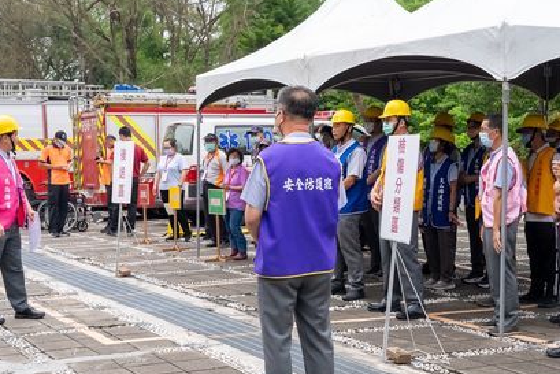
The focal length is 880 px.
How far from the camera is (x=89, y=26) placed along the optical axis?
29472 mm

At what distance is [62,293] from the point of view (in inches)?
389

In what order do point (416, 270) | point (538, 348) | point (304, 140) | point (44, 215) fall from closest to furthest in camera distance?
point (304, 140), point (538, 348), point (416, 270), point (44, 215)

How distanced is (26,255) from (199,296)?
4.67 m

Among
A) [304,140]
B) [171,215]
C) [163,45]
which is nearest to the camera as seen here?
[304,140]

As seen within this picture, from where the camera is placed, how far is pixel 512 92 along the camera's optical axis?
62.0ft

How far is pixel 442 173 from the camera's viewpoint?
32.9 ft

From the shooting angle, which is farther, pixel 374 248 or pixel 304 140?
pixel 374 248

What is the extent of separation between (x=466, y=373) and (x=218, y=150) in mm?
7973

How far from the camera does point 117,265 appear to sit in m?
11.5

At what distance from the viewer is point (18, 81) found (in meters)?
22.1

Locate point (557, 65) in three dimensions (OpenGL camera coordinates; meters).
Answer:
(3.50, 1.53, -11.12)

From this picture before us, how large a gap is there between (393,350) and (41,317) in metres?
3.57

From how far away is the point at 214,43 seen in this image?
97.0 feet

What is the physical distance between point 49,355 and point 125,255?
6.45m

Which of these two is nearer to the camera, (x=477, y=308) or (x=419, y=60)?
(x=477, y=308)

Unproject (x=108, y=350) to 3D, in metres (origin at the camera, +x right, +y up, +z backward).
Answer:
(-1.38, -1.31, -7.04)

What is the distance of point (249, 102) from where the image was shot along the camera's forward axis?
19887 millimetres

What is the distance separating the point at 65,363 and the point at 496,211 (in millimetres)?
3718

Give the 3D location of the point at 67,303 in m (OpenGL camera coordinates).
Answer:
(-2.26, -1.24, -9.28)

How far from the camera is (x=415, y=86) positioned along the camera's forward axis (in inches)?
522

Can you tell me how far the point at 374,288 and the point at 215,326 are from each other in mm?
2737

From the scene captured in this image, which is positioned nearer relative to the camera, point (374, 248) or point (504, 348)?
point (504, 348)
